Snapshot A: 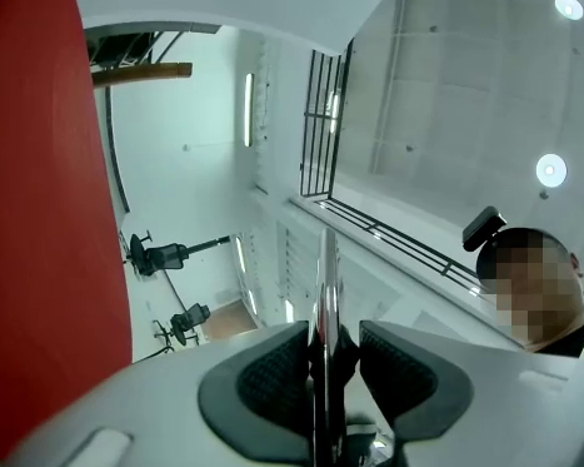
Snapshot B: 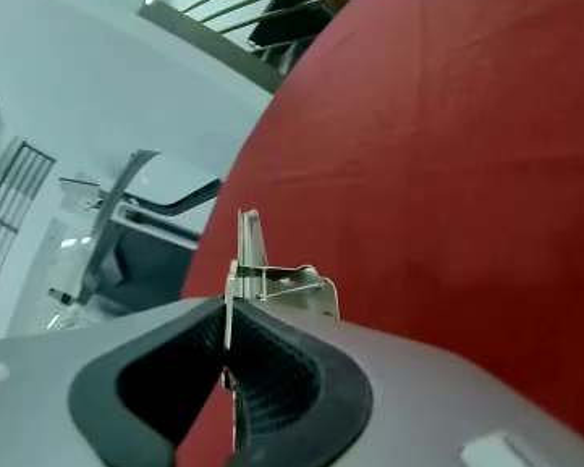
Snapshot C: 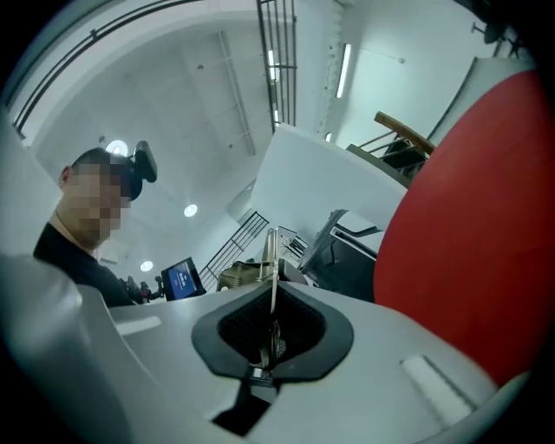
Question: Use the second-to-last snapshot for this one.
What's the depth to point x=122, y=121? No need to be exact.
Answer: About 1.0 metres.

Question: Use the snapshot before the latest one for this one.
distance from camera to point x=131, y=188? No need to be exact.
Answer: About 0.8 metres.

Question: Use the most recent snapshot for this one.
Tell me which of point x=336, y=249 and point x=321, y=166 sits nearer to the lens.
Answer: Point x=336, y=249.

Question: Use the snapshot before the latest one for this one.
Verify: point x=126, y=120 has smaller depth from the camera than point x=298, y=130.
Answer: No.

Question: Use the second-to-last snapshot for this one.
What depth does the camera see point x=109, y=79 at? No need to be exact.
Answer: About 0.7 metres.

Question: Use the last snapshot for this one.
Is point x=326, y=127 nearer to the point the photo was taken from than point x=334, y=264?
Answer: No.

